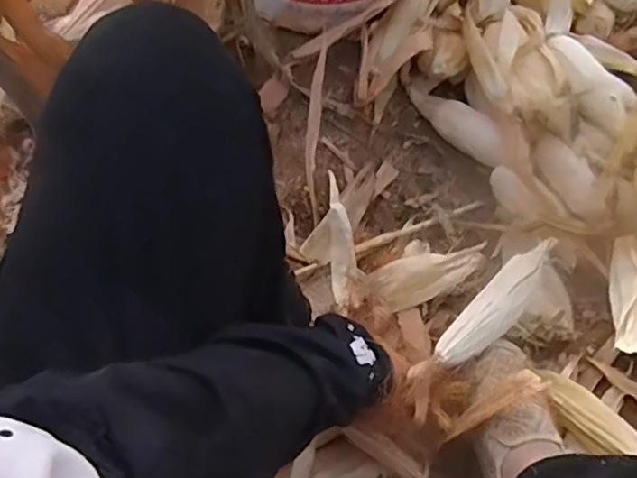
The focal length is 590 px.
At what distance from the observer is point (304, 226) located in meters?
0.785

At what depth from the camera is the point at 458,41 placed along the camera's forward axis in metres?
0.850

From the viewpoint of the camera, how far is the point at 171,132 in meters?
0.385

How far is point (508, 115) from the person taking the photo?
763 mm

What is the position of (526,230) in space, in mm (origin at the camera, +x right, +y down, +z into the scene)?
(259, -11, 733)

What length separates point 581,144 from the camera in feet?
2.613

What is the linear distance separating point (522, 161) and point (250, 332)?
49.2 cm

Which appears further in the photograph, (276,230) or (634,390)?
(634,390)

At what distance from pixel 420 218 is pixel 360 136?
149 millimetres

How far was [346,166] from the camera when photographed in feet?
2.712

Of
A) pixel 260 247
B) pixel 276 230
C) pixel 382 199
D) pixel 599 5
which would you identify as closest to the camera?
pixel 260 247

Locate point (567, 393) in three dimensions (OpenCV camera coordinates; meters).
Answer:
(0.253, 0.157, 0.597)

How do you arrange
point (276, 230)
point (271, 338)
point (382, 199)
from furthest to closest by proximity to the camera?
1. point (382, 199)
2. point (276, 230)
3. point (271, 338)

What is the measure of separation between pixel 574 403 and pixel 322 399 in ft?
1.100

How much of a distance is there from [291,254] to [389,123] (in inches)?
11.03

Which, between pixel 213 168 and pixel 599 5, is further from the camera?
pixel 599 5

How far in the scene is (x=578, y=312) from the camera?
70.7cm

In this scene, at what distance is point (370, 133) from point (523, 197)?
0.770 ft

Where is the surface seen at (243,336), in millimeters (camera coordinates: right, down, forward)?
(-48, 63, 378)

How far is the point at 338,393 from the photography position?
39.3 centimetres

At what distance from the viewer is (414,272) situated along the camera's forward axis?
0.696 m

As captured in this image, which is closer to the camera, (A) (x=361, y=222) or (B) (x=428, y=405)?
(B) (x=428, y=405)

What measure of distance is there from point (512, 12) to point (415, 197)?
0.943ft
